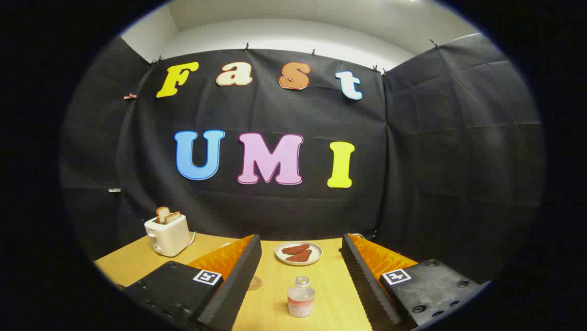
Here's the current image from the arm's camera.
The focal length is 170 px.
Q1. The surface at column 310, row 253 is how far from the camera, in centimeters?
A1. 60.0 centimeters.

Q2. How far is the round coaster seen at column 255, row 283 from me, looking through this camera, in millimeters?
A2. 392 millimeters.

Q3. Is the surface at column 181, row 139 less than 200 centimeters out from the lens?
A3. Yep.

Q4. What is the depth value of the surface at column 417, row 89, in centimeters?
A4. 74.4 centimeters.

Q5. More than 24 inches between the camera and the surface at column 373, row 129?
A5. Yep.

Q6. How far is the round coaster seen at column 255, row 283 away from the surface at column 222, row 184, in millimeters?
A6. 601 millimeters.

